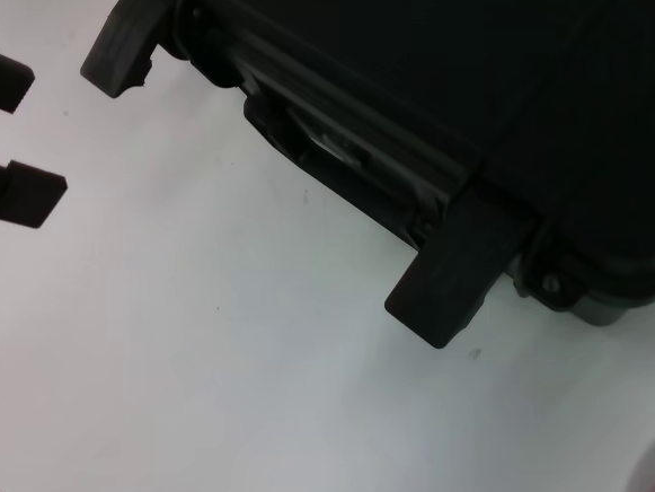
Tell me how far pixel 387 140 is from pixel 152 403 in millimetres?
206

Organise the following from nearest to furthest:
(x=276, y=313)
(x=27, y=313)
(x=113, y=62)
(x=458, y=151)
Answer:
(x=458, y=151)
(x=113, y=62)
(x=276, y=313)
(x=27, y=313)

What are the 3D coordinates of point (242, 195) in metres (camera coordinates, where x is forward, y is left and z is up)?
(0.382, 0.046, 0.028)

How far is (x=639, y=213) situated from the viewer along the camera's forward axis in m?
0.21

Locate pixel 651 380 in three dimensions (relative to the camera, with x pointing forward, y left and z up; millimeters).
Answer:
(297, -135, -56)

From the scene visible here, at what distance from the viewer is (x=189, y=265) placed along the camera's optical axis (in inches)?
15.02

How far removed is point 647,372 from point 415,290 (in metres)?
0.13

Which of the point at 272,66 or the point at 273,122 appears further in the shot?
the point at 273,122

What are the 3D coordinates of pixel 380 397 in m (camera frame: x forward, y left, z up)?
(0.330, -0.025, -0.071)

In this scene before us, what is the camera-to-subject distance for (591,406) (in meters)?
0.30

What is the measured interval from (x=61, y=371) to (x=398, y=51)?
0.27m

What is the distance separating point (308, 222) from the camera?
0.36m

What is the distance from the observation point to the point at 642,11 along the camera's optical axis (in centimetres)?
22.0

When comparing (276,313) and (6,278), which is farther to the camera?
(6,278)

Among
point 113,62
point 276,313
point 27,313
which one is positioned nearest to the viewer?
point 113,62

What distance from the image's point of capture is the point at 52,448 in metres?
0.38

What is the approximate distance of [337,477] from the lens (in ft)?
1.07

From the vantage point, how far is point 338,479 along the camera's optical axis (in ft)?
1.07

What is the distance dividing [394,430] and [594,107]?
0.574ft

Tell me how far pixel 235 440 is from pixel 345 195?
0.437 feet

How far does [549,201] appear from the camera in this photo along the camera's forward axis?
0.698 ft

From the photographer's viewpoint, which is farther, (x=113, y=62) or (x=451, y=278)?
(x=113, y=62)

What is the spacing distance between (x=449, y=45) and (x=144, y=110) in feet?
0.79
